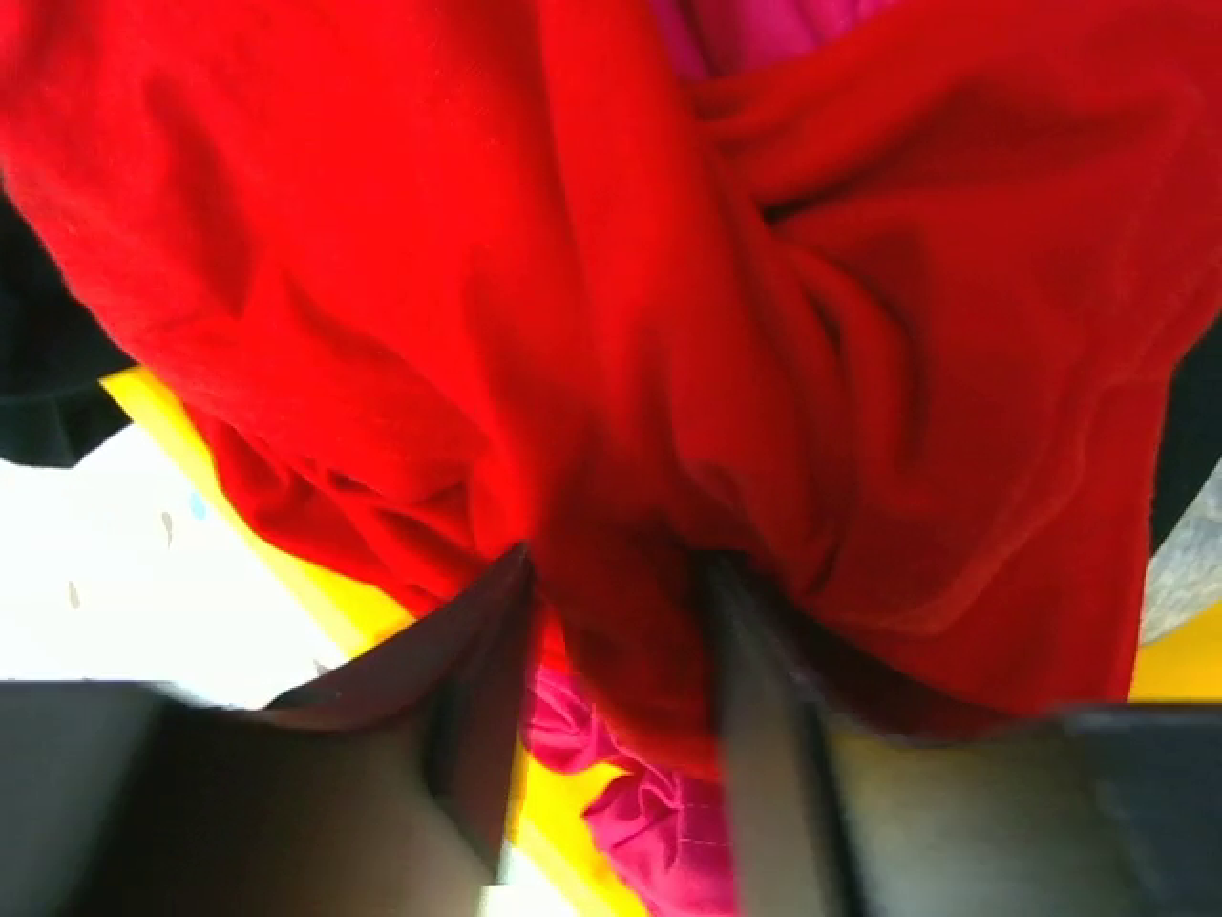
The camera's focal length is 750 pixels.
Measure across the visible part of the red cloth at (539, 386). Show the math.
Actual size: about 18.8 cm
Endpoints: (172, 386), (1165, 386)
Size in pixels = 1165 - 172 = 993 px
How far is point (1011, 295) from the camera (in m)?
0.103
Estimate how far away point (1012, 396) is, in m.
0.106
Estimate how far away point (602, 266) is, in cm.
10.9
